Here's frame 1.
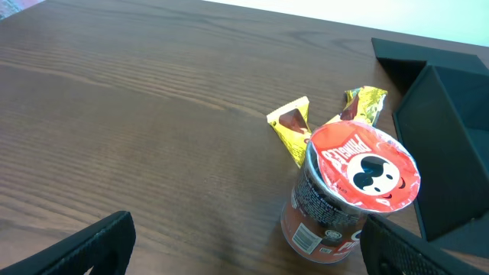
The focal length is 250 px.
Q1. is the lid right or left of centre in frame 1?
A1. right

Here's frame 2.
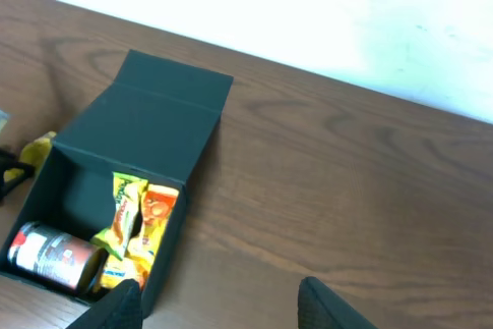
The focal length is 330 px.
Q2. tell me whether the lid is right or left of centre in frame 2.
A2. left

